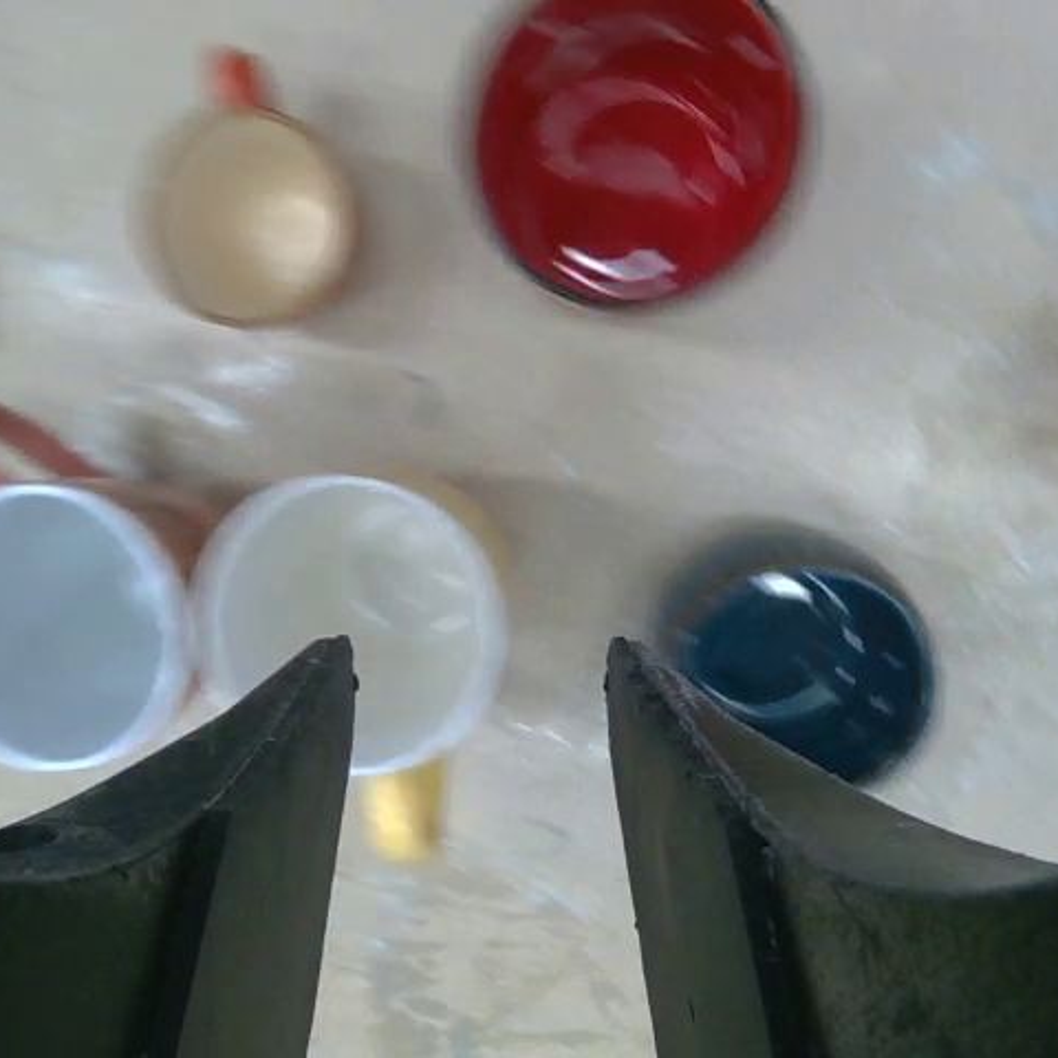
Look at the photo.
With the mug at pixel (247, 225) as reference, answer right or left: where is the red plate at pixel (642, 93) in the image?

right

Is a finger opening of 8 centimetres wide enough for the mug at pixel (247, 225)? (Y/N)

Y

